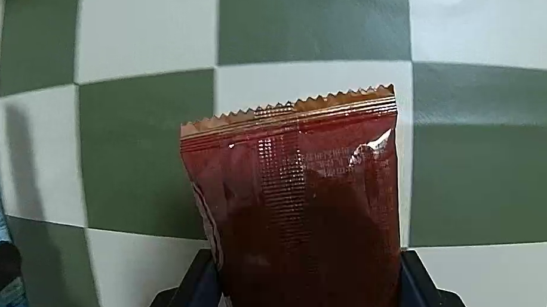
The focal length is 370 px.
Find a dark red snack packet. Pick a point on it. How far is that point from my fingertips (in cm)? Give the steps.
Where the fingertips would meet: pixel (308, 264), depth ~ 12.9 cm
Dark red snack packet: pixel (303, 223), depth ~ 10.2 cm
Forward = object depth - fingertip depth = 10.2 - 12.9 = -2.7 cm
Right of the fingertips ~ -0.2 cm
Down from the fingertips ~ -2.0 cm
Distance = sqrt(forward**2 + right**2 + down**2) = sqrt((-2.7)**2 + (-0.2)**2 + (-2.0)**2) = 3.4 cm
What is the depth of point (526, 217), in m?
0.13
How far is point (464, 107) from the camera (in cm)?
12.8
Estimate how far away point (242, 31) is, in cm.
13.5
